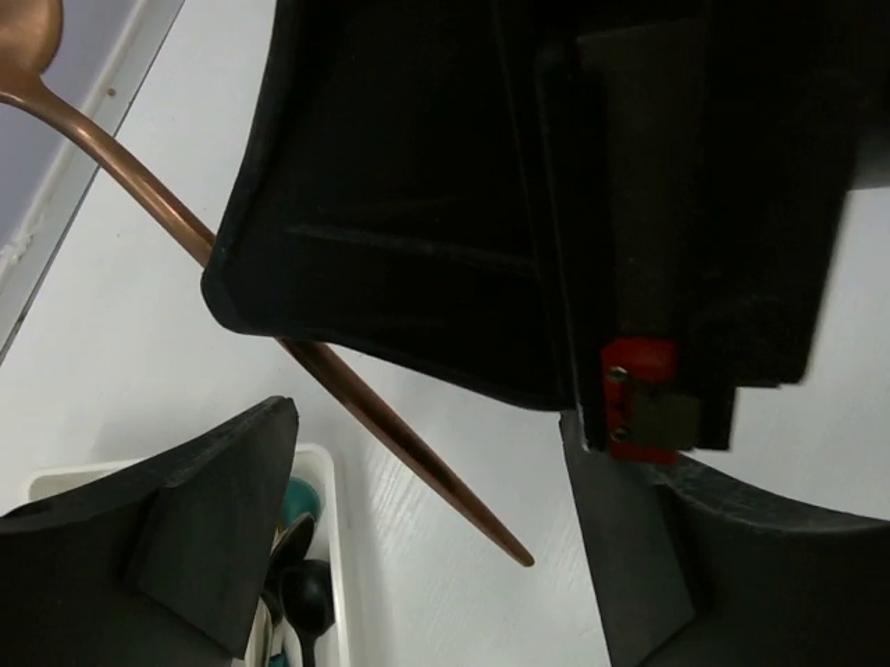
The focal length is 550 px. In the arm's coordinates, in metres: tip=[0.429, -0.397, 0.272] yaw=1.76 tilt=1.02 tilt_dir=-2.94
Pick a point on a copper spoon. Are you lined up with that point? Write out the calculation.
Copper spoon: at (35, 49)
Going straight down, the gripper lands at: (451, 407)
Offset right in the image ≈ -0.071 m
Offset up in the image ≈ 0.066 m
Image right, in the arm's axes = (cos(yaw), sin(yaw)) = (cos(1.76), sin(1.76)) = (-0.188, 0.982)
Image up, in the arm's axes = (-sin(yaw), cos(yaw)) = (-0.982, -0.188)
Move = offset right × image right + offset up × image up = -0.071 × (-0.188, 0.982) + 0.066 × (-0.982, -0.188) = (-0.051, -0.082) m
Goal = tip + move = (0.429, -0.397) + (-0.051, -0.082) = (0.378, -0.479) m
Length of the move = √((-0.051)² + (-0.082)²) = 0.097 m
Lined up (within 0.02 m)? 0.097 ≥ 0.02, so no
